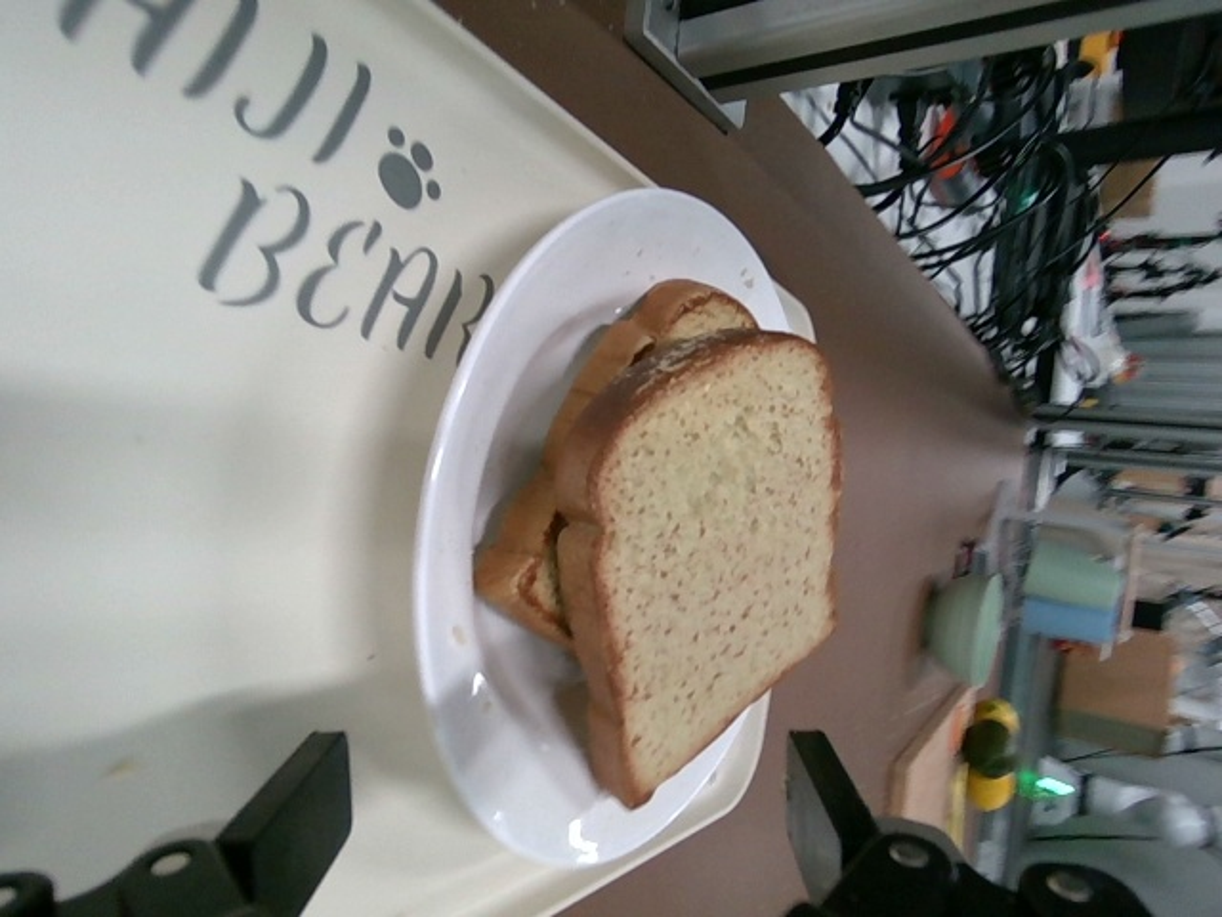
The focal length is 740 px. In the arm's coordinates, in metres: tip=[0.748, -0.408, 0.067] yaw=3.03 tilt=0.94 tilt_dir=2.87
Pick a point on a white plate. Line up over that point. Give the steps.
White plate: at (503, 692)
Going straight down, the gripper lands at: (446, 693)
Error right in the picture ≈ 0.038 m
Error up in the picture ≈ -0.023 m
Picture right, in the arm's axes = (cos(yaw), sin(yaw)) = (cos(3.03), sin(3.03)) = (-0.994, 0.111)
Picture up, in the arm's axes = (-sin(yaw), cos(yaw)) = (-0.111, -0.994)
Move = error right × picture right + error up × picture up = 0.038 × (-0.994, 0.111) + (-0.023) × (-0.111, -0.994) = (-0.035, 0.027) m
Goal = tip + move = (0.748, -0.408) + (-0.035, 0.027) = (0.713, -0.381) m
Length of the move = √((-0.035)² + 0.027²) = 0.044 m
Lined up already (within 0.02 m)? 0.044 ≥ 0.02, so no
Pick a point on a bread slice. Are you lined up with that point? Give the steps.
Bread slice: at (697, 472)
Going straight down, the gripper lands at: (446, 693)
Error right in the picture ≈ 0.069 m
Error up in the picture ≈ 0.048 m
Picture right, in the arm's axes = (cos(yaw), sin(yaw)) = (cos(3.03), sin(3.03)) = (-0.994, 0.111)
Picture up, in the arm's axes = (-sin(yaw), cos(yaw)) = (-0.111, -0.994)
Move = error right × picture right + error up × picture up = 0.069 × (-0.994, 0.111) + 0.048 × (-0.111, -0.994) = (-0.074, -0.040) m
Goal = tip + move = (0.748, -0.408) + (-0.074, -0.040) = (0.674, -0.448) m
Length of the move = √((-0.074)² + (-0.040)²) = 0.084 m
Lined up (within 0.02 m)? 0.084 ≥ 0.02, so no
